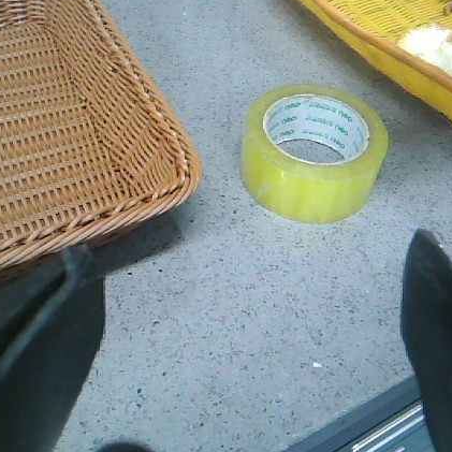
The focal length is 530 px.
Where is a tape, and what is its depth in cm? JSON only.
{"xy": [305, 190], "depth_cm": 37.2}
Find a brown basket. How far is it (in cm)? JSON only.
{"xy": [55, 146], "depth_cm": 40.4}
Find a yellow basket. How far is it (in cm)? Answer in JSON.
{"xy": [365, 10], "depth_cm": 61.4}
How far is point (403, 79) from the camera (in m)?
0.473
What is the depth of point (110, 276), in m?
0.347
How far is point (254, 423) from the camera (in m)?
0.293
